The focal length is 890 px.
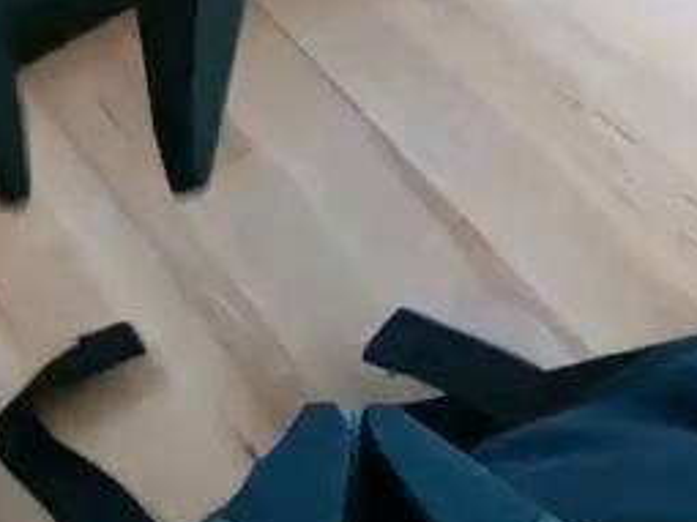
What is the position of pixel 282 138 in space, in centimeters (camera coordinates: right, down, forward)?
(-2.8, -5.1, 37.3)

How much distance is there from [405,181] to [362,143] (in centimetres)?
2.6

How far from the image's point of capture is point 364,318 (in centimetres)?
32.8

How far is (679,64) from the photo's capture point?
1.260ft

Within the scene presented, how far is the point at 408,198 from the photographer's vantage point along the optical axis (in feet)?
1.164

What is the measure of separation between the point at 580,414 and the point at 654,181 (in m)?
0.124

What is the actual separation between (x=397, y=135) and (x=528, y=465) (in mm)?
167

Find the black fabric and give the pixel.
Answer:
(509, 468)

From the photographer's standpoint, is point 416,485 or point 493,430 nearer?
point 416,485

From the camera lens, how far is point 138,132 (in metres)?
0.378

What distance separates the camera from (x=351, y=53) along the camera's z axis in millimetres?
396

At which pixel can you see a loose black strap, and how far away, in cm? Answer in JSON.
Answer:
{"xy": [50, 471], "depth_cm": 30.1}

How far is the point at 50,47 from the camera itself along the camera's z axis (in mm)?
403

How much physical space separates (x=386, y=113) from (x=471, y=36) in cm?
5.6

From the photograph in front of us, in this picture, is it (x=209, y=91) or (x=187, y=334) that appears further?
(x=187, y=334)

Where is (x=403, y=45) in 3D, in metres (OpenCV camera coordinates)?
(0.023, -0.095, 0.396)

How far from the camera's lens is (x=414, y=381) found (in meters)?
0.303

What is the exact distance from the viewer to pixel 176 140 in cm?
17.8

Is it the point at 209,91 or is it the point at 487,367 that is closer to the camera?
the point at 209,91
